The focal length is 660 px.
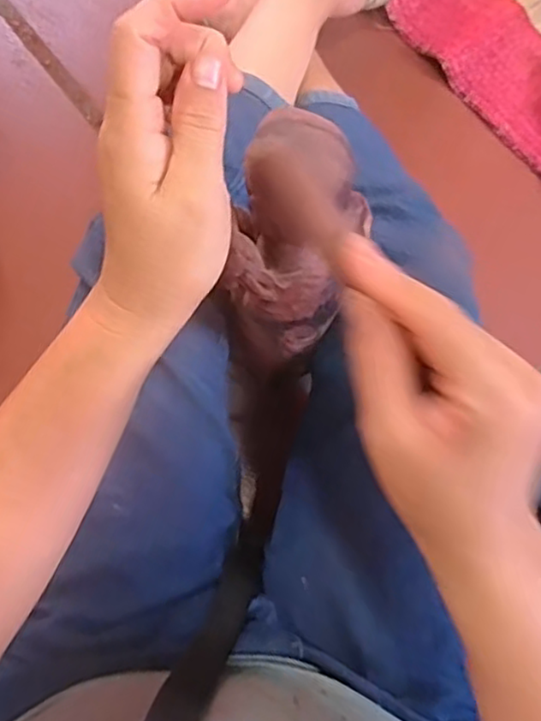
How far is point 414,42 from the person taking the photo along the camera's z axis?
2.429 feet

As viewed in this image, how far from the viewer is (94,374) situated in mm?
283

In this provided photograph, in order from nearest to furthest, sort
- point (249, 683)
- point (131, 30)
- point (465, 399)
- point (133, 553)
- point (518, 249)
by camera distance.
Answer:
1. point (131, 30)
2. point (465, 399)
3. point (249, 683)
4. point (133, 553)
5. point (518, 249)

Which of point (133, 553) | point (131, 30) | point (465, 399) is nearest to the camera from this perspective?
point (131, 30)

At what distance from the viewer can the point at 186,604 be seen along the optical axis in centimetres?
44.7

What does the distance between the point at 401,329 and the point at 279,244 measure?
10.6cm

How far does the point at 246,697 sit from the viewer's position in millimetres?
384

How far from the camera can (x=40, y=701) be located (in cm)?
41.6

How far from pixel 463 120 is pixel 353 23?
0.567 feet

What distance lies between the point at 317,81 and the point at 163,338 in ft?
1.408

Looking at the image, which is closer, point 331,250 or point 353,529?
point 331,250

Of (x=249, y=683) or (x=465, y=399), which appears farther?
(x=249, y=683)

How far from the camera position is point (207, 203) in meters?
0.247

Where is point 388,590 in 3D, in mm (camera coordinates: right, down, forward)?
(71, 140, 447)

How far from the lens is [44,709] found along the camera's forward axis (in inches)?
16.04

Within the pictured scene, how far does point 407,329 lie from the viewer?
0.863 ft

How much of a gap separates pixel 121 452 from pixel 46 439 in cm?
16.3

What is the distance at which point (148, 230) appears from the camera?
250 millimetres

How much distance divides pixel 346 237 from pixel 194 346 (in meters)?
0.221

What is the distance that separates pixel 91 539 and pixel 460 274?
0.314 metres

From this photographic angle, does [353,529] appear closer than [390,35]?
Yes

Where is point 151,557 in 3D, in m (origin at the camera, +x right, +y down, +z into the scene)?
(-0.079, 0.126, 0.446)

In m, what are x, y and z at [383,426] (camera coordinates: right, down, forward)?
(0.043, 0.025, 0.273)
